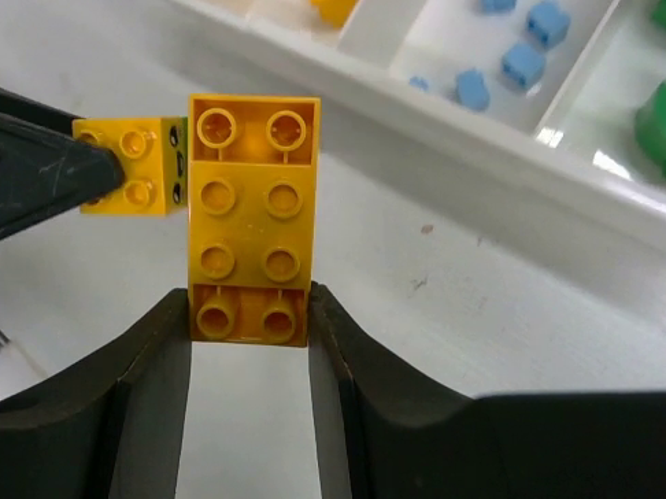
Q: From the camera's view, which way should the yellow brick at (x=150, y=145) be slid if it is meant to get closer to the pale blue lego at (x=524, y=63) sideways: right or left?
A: Right.
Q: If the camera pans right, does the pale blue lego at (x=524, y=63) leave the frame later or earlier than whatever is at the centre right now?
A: Later.
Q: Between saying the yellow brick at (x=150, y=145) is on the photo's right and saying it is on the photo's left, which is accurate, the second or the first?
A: The second.
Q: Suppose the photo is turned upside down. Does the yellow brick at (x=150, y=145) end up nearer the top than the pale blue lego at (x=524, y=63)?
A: Yes.
